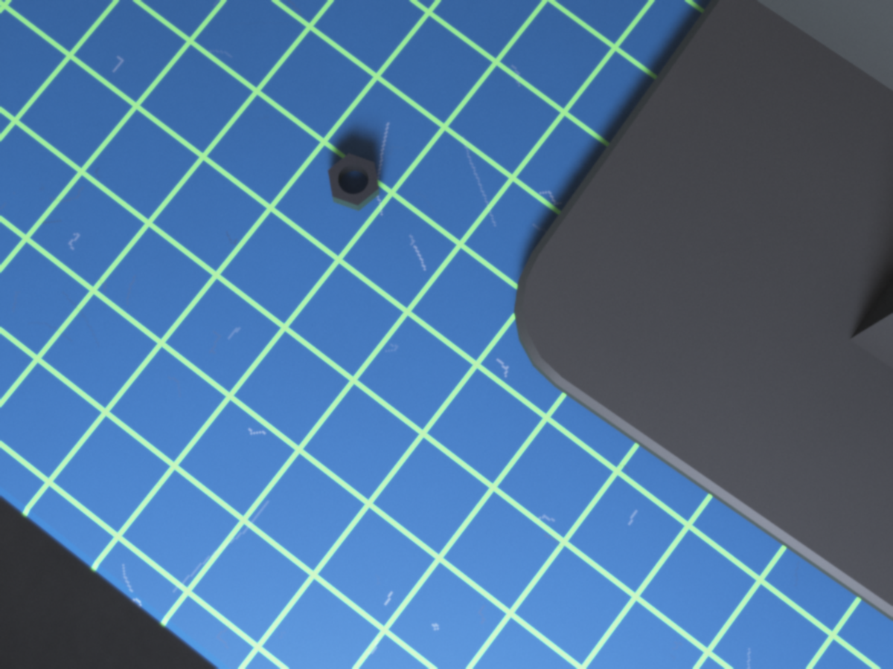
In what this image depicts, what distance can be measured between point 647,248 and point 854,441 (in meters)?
0.07

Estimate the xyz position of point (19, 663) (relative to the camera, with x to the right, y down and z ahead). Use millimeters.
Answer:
(-306, 236, 1186)

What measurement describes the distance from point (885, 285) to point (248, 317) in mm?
171

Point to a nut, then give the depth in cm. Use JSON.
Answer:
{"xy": [347, 167], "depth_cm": 45.0}

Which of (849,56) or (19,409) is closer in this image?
(849,56)

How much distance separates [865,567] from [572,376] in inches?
3.57

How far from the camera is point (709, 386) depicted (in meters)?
0.44

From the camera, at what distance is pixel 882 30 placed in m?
0.34

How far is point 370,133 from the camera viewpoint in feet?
1.50

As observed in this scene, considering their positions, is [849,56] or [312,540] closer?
[849,56]

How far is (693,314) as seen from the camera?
0.44 meters

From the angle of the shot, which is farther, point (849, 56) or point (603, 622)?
point (603, 622)

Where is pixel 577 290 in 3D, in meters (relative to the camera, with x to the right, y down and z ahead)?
(0.035, -0.012, 0.440)

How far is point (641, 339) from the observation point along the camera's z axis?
1.439ft

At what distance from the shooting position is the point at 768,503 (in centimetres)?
43.2

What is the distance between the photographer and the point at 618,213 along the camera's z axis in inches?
17.47

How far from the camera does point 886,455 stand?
434 millimetres

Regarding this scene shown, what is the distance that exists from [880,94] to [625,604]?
0.15 metres
